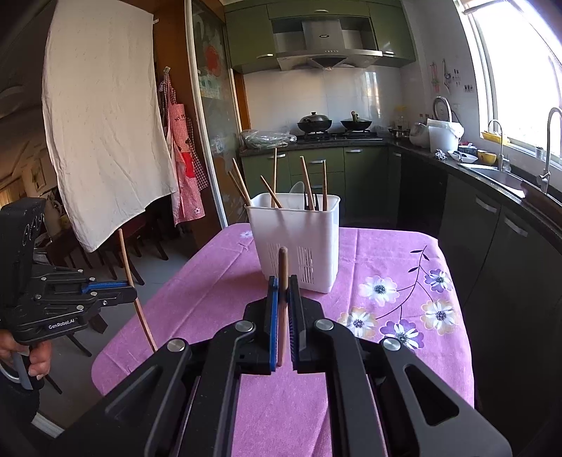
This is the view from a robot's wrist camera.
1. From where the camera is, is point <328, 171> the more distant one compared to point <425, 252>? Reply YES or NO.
YES
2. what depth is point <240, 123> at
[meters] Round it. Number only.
1.8
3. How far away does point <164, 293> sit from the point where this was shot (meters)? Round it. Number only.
0.4
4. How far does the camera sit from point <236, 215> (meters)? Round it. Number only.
1.7
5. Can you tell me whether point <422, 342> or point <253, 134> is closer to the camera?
point <422, 342>
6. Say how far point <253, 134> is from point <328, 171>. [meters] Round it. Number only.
0.7
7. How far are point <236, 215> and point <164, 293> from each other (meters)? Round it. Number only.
1.3
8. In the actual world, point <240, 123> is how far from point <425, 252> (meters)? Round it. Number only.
1.9
